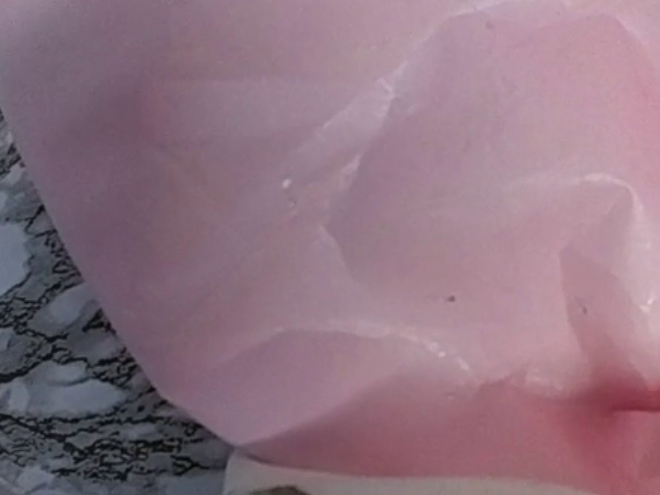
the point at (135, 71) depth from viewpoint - 2.3in.
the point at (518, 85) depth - 2.5in.
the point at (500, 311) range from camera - 2.8in.
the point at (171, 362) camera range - 2.7in.
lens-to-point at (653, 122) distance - 2.6in.
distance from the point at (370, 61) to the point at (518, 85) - 0.8in.
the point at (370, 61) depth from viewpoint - 2.4in.
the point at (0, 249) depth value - 4.8in.
